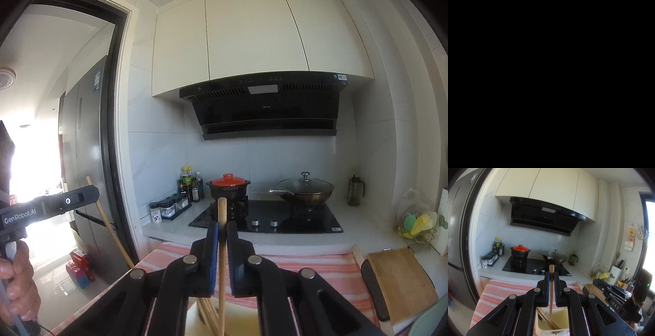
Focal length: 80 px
Question: I'd like the distance from the camera to the round pale wooden chopstick near (551, 292). (in inches) Digits only.
Answer: 4.7

Question: does point (537, 294) exceed 5 in in distance from the camera
Answer: No

Question: Point (549, 232) to the tablecloth near (502, 290), how far in inches? Digits only.
Answer: 38.2

Question: Give the 3D distance separating point (582, 248) and point (537, 294). (in inches) Digits only.
Answer: 46.6

Question: For my depth test, please say which of point (549, 232) and the tablecloth near (502, 290) is the farther object.
Answer: point (549, 232)

